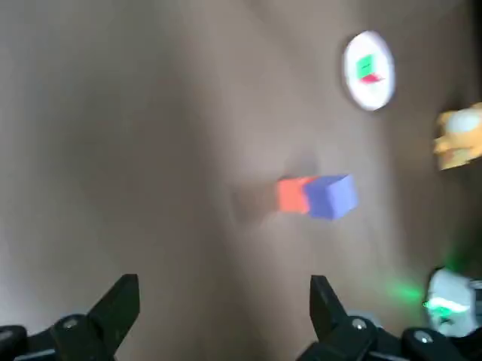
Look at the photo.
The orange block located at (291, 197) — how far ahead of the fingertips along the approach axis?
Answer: Estimated 38.6 cm.
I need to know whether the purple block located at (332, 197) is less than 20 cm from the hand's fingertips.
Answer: no
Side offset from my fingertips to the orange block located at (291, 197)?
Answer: 9.3 cm to the right, more or less.
